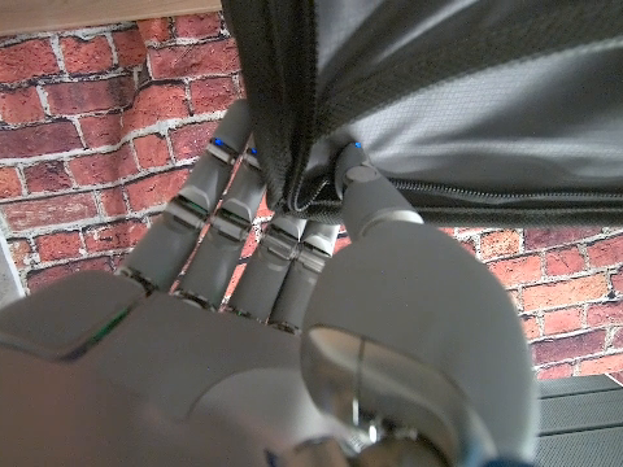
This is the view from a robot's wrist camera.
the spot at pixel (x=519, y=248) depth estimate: 28.7 in
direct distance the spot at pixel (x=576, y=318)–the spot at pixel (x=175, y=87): 39.9 in
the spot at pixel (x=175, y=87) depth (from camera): 20.4 in
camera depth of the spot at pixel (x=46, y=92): 20.8 in
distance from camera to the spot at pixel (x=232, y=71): 21.9 in
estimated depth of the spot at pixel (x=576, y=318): 30.1 in
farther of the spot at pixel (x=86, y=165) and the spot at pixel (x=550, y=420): the spot at pixel (x=550, y=420)
